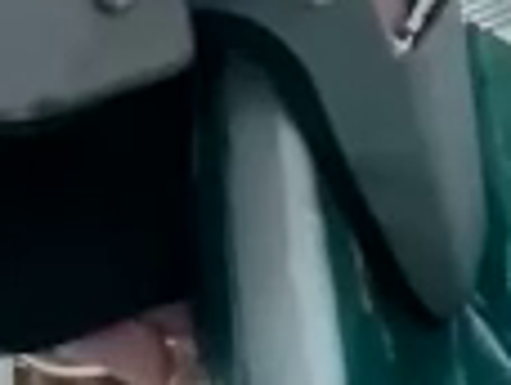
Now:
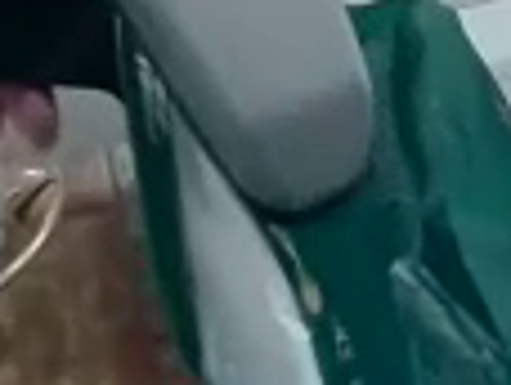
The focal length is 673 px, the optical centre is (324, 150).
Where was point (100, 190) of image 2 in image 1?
hidden
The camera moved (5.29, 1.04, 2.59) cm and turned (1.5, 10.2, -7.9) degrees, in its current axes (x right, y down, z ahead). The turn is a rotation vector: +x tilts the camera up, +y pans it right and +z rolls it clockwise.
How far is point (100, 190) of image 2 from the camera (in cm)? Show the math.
Match in image 1: hidden, so can't triangulate
Estimated depth ~ 73.6 cm
